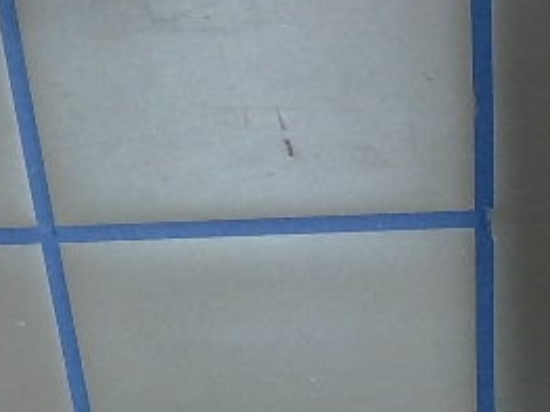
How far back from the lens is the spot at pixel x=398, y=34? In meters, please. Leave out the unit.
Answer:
0.479
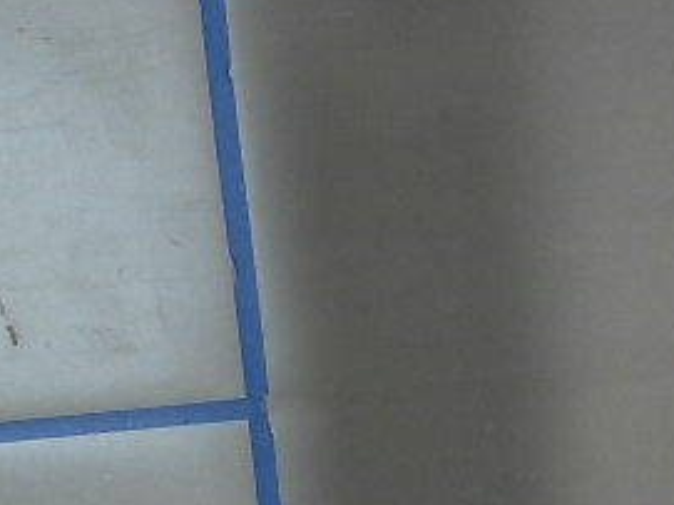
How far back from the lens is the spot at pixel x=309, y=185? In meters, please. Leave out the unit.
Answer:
0.474
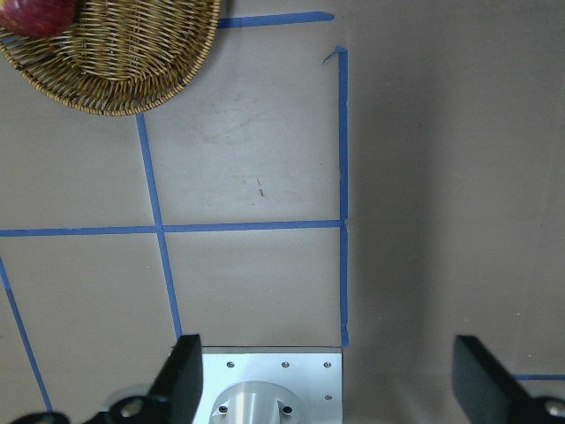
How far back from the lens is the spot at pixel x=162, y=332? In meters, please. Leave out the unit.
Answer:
0.602
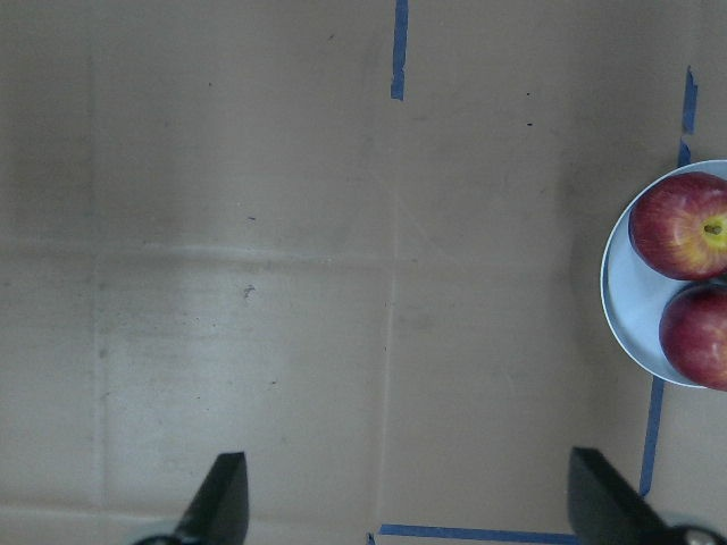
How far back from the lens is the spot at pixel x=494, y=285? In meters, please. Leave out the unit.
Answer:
0.443
